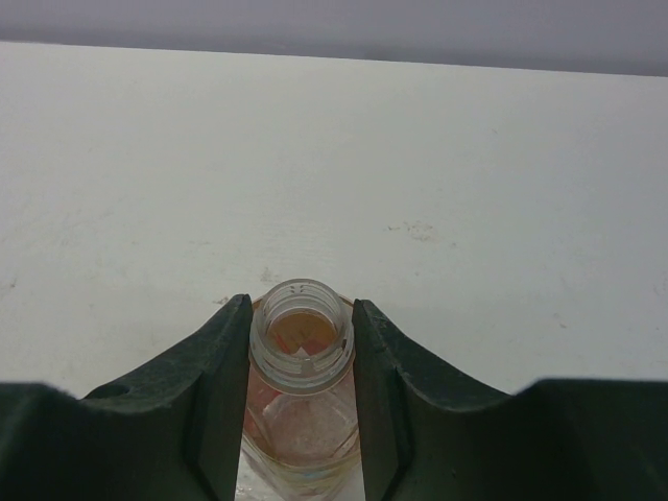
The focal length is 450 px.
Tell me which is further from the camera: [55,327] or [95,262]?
[95,262]

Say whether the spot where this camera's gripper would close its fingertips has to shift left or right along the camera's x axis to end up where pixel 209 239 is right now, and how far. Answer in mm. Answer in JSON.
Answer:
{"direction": "left", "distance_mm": 87}

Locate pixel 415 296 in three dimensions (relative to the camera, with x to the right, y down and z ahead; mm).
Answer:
(58, 33, 328)

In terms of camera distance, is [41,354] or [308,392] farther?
[41,354]

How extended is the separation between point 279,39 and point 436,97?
0.565ft

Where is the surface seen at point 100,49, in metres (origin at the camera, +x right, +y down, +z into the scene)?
(-0.250, -0.215, 0.469)

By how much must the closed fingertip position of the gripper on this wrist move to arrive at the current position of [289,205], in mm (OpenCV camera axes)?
(-26, -55, 219)

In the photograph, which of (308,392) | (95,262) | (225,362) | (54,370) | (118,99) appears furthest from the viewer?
(118,99)

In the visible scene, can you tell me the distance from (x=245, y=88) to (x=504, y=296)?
304mm

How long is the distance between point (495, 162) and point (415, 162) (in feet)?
0.223

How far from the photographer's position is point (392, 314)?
32.0cm

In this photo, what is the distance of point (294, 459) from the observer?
137mm

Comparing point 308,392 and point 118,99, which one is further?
point 118,99

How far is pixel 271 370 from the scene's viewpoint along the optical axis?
127 mm

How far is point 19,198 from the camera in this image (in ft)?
1.198

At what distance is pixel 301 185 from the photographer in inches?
14.89

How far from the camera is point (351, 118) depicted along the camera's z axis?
1.379 feet

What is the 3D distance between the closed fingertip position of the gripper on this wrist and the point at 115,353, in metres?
0.211

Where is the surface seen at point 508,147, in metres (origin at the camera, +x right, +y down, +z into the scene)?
(0.153, -0.090, 0.405)

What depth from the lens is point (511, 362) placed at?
0.305m

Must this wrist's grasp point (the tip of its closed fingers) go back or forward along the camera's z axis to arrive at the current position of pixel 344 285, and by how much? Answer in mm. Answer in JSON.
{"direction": "forward", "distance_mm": 183}

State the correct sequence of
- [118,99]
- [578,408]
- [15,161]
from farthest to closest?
[118,99], [15,161], [578,408]

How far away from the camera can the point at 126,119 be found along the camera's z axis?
1.364 ft

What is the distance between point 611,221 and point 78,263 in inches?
16.36

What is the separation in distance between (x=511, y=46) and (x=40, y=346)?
486 mm

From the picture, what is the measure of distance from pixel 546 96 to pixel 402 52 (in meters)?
0.146

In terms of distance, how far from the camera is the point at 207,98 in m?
0.432
